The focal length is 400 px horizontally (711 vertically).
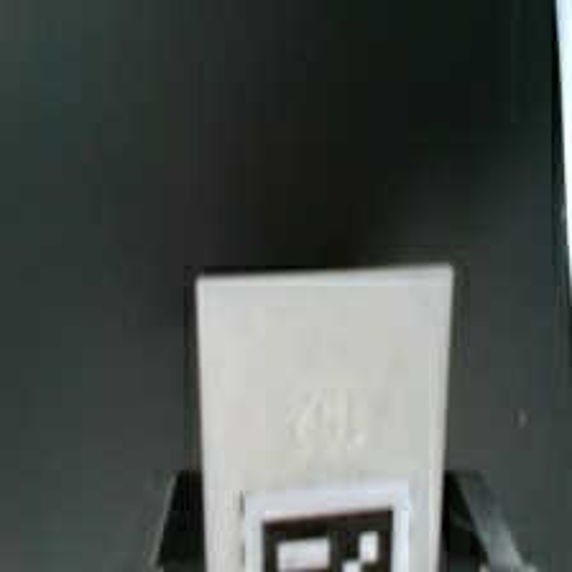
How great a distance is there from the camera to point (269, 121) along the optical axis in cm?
10.0

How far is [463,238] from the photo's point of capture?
107 mm

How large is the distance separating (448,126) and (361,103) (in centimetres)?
2.2

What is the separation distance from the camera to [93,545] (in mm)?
118

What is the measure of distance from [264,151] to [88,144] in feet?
0.14

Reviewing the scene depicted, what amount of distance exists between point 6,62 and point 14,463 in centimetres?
6.1

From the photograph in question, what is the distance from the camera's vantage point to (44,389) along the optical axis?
0.11 metres

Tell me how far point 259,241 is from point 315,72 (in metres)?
0.03

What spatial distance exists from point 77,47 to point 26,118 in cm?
1.6

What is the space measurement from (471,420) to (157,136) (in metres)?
0.10

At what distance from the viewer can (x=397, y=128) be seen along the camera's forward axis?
102 millimetres

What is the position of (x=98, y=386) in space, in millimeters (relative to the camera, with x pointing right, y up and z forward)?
(-52, -16, 110)

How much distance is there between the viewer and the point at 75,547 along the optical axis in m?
0.12

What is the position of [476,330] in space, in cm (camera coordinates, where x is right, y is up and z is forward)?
(5.1, -0.8, 11.2)

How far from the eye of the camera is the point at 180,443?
0.373 feet

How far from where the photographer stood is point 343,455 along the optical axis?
6.4cm

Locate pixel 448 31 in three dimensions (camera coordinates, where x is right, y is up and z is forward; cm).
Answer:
(3.8, 3.4, 9.9)

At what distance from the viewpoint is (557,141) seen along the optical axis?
0.341ft
